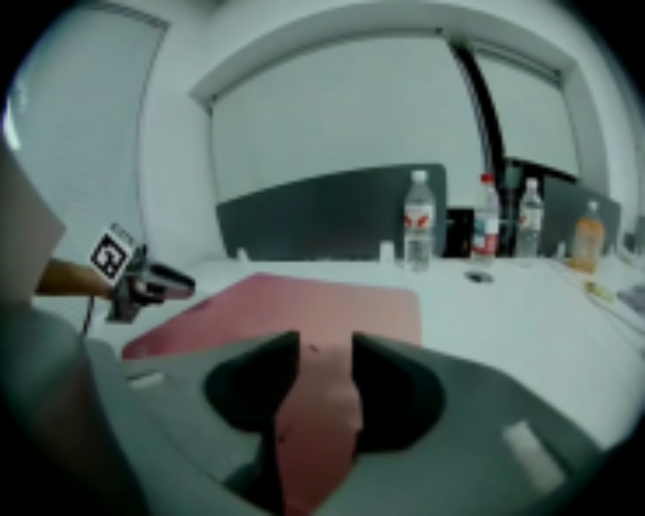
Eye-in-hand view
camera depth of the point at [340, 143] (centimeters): 51.7
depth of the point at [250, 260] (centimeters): 61.1
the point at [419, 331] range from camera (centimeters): 18.2
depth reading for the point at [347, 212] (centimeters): 41.2
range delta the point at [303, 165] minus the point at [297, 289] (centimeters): 24.4
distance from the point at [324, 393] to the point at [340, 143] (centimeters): 69.4
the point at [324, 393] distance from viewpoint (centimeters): 12.9
